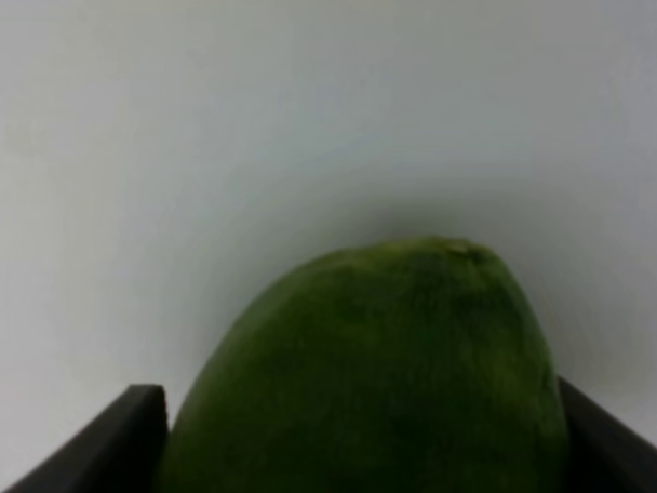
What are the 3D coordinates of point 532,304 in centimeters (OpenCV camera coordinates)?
(4.4, 1.2, 14.1)

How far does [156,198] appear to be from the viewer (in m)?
0.145

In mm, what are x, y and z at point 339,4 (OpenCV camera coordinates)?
(2, -50, 137)

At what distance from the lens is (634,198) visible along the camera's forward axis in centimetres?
13.6

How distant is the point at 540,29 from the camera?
0.134 metres

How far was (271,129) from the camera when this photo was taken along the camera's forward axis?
0.141 m

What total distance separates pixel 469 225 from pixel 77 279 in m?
0.089

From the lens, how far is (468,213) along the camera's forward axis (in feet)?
0.459

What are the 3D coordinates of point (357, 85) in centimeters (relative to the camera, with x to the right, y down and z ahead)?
(0.6, -3.4, 13.9)

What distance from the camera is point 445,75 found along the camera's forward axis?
0.449ft

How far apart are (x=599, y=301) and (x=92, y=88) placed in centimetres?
11.8

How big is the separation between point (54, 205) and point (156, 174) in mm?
24

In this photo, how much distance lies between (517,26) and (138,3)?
0.079 m

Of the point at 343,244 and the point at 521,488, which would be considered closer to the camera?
the point at 521,488

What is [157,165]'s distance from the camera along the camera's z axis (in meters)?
0.144

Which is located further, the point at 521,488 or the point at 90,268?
the point at 90,268

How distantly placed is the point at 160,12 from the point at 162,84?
1.5cm

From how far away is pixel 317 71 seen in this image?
5.47 inches

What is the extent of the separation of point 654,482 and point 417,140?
8.0 centimetres

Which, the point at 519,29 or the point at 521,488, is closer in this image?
the point at 521,488

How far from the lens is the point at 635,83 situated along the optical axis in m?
0.134
